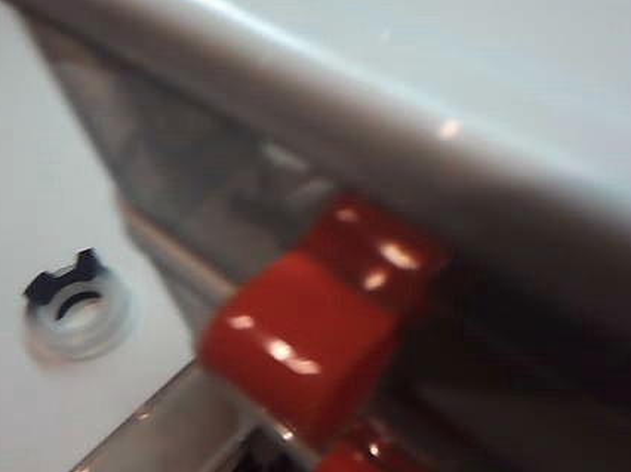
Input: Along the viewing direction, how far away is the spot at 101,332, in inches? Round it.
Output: 13 inches
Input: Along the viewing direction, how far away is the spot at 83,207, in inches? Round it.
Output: 16 inches
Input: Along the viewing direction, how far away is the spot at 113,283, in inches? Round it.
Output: 14 inches
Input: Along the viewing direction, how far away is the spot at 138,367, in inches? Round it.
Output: 13 inches
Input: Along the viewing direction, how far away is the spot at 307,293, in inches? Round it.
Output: 3 inches
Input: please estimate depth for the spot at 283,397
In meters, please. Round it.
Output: 0.06 meters
